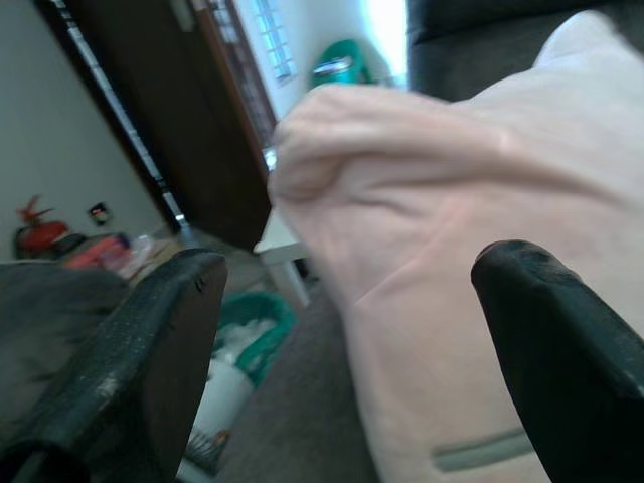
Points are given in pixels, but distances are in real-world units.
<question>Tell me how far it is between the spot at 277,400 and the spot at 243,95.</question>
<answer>Roughly 96.7 centimeters in a straight line.</answer>
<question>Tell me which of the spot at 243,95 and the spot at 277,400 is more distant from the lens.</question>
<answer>The spot at 243,95, it's more distant.</answer>
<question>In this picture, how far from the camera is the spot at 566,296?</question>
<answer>About 7.0 centimeters from the camera.</answer>
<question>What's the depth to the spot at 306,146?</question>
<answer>I'd say 21.0 centimeters.</answer>
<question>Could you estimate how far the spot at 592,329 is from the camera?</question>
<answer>Looks like 6.3 centimeters.</answer>
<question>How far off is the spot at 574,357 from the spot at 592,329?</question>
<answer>Roughly 0.5 centimeters in a straight line.</answer>
